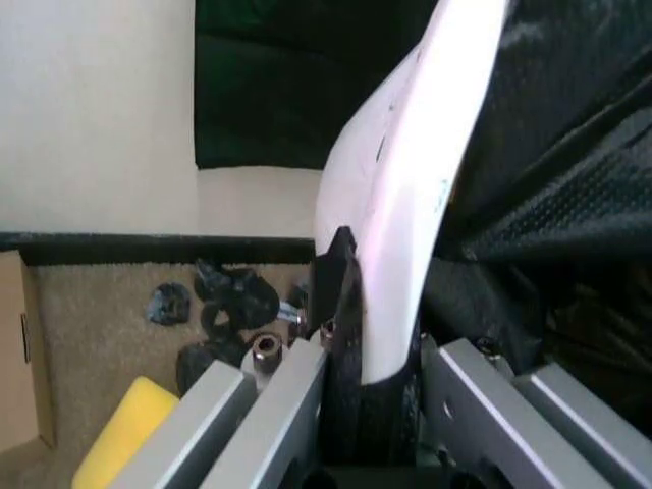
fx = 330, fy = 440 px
Q1. How long would a straight line from the surface at (104, 326) to the surface at (261, 78) be? Use cm.
A1. 35.0 cm

Q2. Camera distance of the surface at (354, 383)? Use cm.
A2. 8.3 cm

Q3. Which of the surface at (50, 447) and the surface at (264, 41) is at the front, depth-wise?
A3. the surface at (264, 41)

Q4. How far is the surface at (20, 63) from the surface at (34, 112)? Use cm.
A4. 4.2 cm

